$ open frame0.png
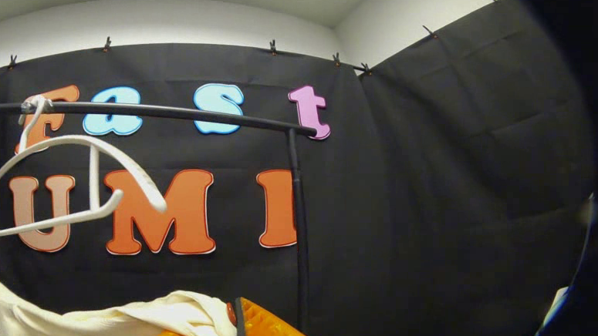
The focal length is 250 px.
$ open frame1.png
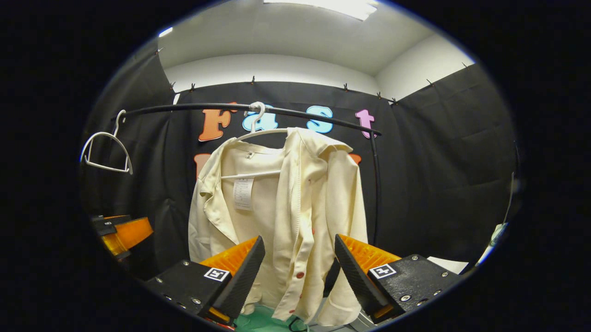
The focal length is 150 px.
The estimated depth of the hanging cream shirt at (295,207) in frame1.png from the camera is 8.6 inches.
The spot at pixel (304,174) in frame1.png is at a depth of 9.3 inches.
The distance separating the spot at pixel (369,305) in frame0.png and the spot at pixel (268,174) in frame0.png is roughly 32.8 inches.
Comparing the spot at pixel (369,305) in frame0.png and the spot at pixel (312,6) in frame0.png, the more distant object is the spot at pixel (312,6) in frame0.png.
